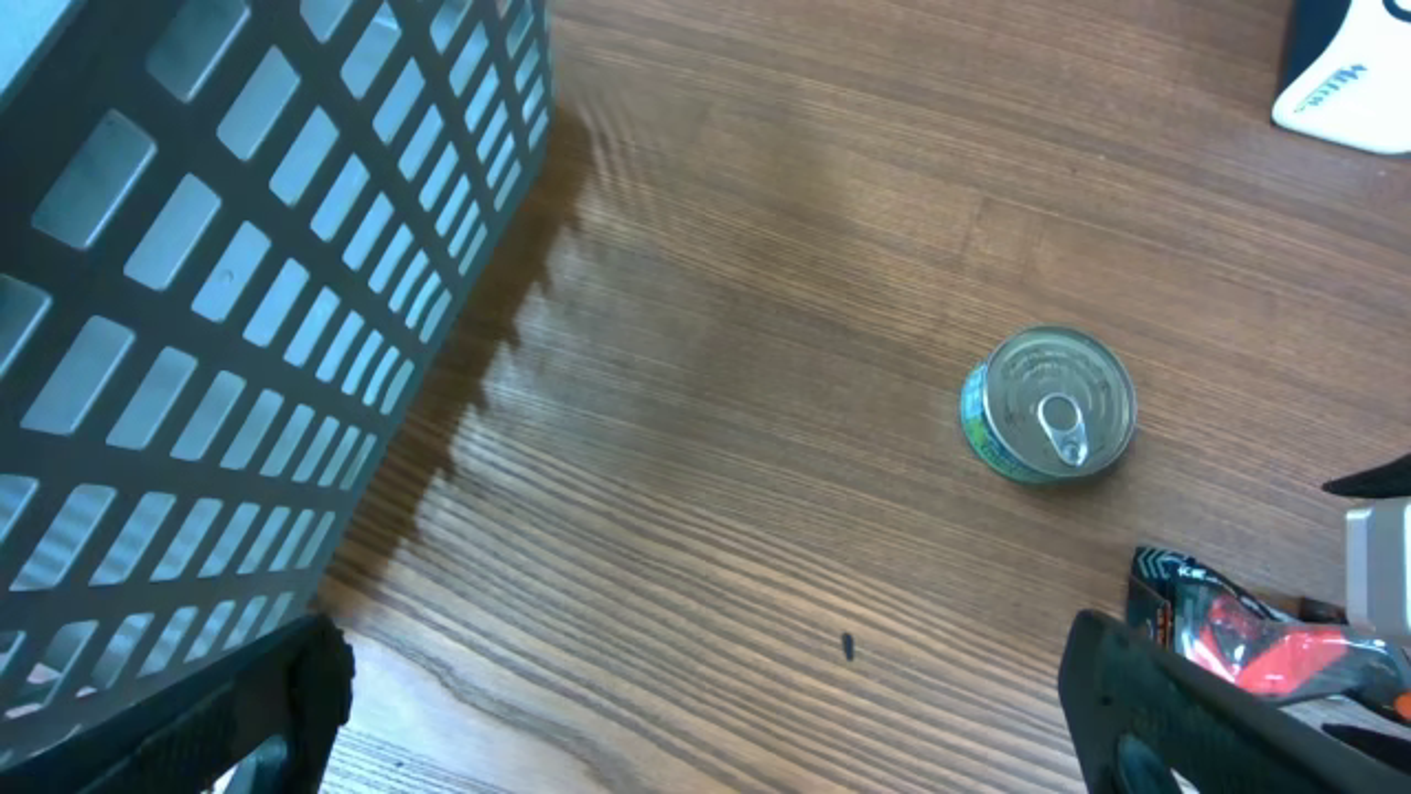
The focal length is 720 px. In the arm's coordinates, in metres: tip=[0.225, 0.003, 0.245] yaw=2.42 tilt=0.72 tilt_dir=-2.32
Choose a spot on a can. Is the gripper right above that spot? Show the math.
Can: pixel (1046, 393)
Spot straight below the gripper: (689, 607)
Gap right in the picture ~ 0.169 m
Gap up in the picture ~ 0.101 m
Picture right, in the arm's axes = (cos(yaw), sin(yaw)) = (cos(2.42), sin(2.42)) = (-0.751, 0.661)
Picture up, in the arm's axes = (-sin(yaw), cos(yaw)) = (-0.661, -0.751)
Move = gap right * picture right + gap up * picture up = 0.169 * (-0.751, 0.661) + 0.101 * (-0.661, -0.751) = (-0.194, 0.036) m
New position = tip + move = (0.225, 0.003) + (-0.194, 0.036) = (0.031, 0.039) m
Length of the move = sqrt((-0.194)**2 + 0.036**2) = 0.197 m
Lined up (within 0.02 m)? 0.197 >= 0.02, so no
